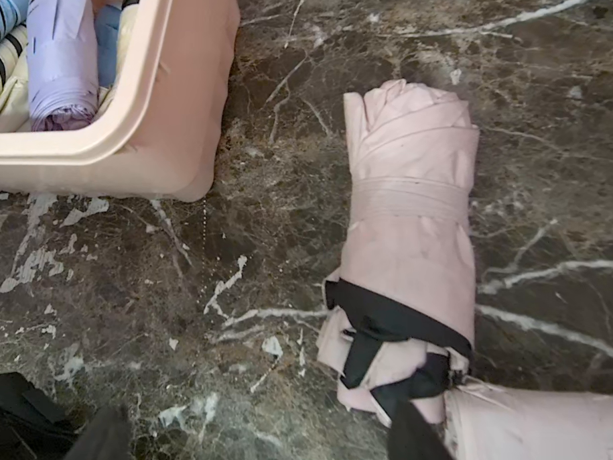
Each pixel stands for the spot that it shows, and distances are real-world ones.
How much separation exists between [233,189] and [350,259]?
120 mm

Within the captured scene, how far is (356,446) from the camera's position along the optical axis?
11.04 inches

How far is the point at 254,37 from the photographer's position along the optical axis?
367 millimetres

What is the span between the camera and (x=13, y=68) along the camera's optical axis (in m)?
0.34

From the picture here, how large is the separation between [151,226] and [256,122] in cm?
11.4

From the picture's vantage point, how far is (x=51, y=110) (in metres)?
0.27

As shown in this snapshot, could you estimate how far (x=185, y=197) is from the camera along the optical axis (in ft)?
1.04

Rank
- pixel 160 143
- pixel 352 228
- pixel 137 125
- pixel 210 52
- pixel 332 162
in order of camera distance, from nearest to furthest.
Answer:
pixel 137 125, pixel 160 143, pixel 352 228, pixel 210 52, pixel 332 162

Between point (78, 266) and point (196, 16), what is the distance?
0.21m

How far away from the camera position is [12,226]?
373mm

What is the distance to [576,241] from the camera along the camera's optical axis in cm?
28.5

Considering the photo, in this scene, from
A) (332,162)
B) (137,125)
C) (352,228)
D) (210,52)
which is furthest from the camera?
(332,162)

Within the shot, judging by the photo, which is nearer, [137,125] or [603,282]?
[137,125]

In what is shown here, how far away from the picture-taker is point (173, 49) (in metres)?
0.23

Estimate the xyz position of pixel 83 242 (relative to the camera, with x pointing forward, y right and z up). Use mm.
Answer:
(353, -187, -10)

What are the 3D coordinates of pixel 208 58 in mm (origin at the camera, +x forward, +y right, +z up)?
(295, -69, 111)

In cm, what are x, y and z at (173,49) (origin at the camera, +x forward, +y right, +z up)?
(23.3, -7.4, 9.3)

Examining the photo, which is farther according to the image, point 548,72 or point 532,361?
point 548,72

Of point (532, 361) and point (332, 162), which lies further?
point (332, 162)

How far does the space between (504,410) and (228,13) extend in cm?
29.1

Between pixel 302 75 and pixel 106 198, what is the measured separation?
0.620 ft

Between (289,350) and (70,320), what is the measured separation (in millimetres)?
177

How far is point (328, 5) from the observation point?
359 mm
